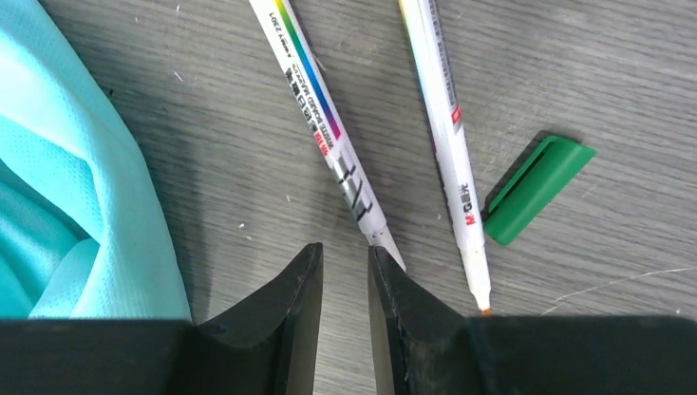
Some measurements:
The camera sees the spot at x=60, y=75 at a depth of 12 cm.
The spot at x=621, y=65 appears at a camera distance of 12 cm.
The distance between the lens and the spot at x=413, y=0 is 12 cm.
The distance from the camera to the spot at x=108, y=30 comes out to 14 cm.
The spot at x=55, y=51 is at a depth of 14 cm.
